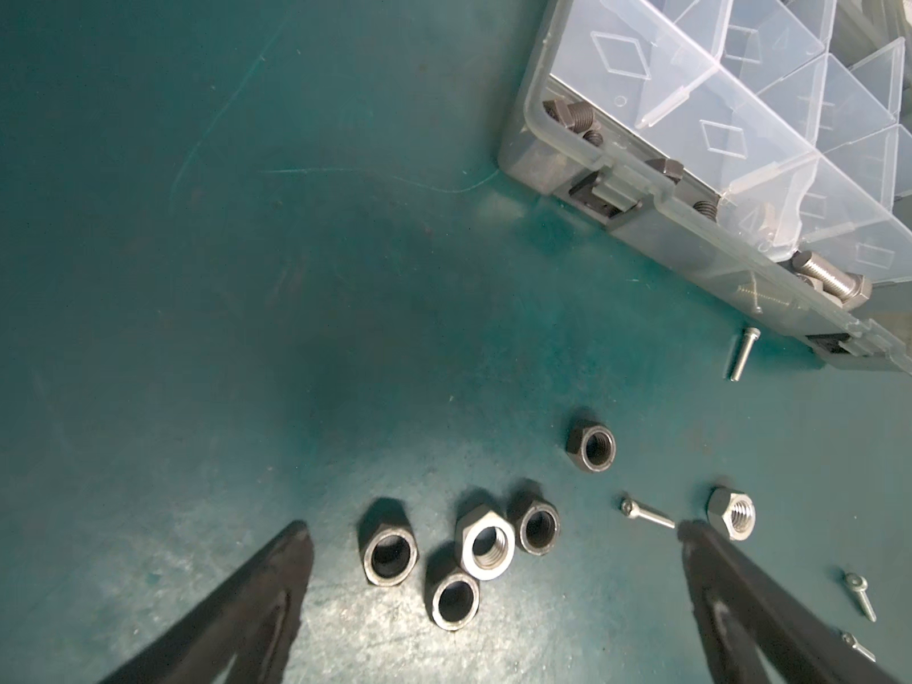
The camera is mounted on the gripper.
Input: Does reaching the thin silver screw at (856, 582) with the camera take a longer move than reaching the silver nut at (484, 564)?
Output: Yes
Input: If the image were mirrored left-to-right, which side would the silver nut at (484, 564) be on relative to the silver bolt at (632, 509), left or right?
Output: Right
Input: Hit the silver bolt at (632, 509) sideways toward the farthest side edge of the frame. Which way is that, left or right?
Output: Left
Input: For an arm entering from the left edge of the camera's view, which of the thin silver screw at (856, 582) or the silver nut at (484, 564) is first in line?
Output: The silver nut
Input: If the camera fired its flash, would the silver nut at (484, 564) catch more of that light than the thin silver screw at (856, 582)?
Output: Yes
